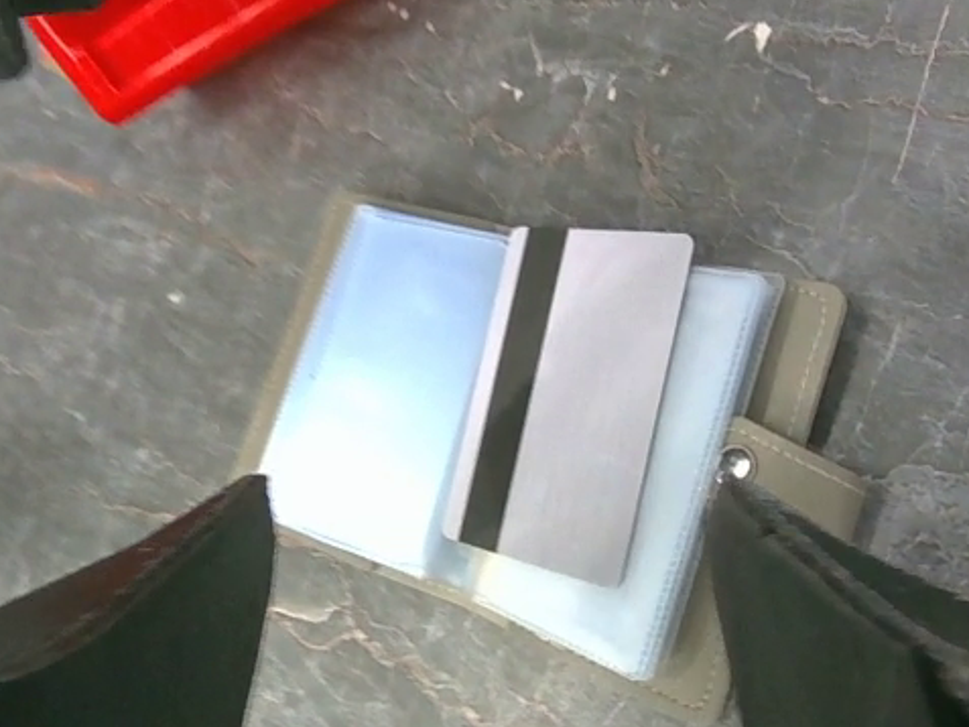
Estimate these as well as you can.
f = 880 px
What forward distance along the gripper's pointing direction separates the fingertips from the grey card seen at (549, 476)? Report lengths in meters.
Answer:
approx. 0.039 meters
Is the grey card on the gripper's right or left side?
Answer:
right
